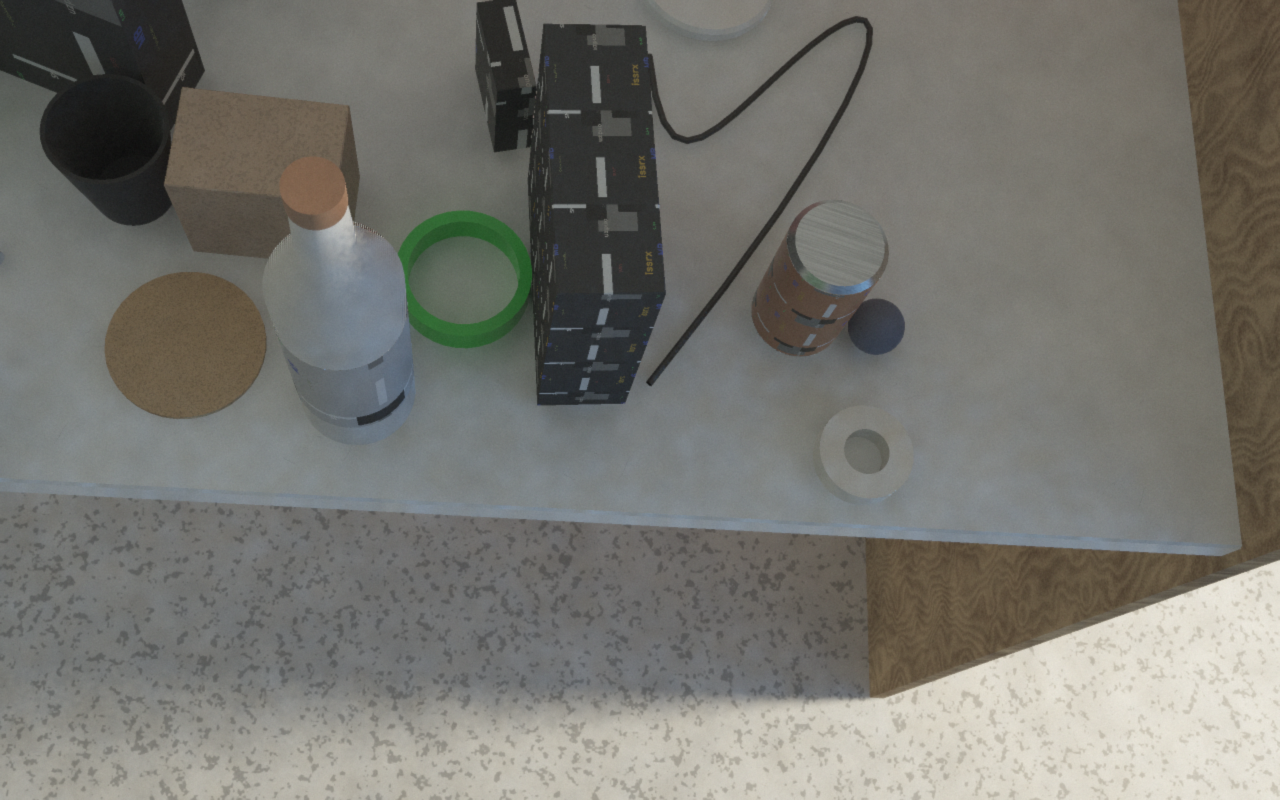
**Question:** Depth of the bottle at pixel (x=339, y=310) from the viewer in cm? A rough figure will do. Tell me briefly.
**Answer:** Its depth is about 71 cm.

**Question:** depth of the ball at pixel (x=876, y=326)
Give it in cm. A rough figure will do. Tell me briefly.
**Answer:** Maybe 93 cm.

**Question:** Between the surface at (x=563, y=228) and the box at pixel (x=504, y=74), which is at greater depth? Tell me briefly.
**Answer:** The box at pixel (x=504, y=74) is more distant.

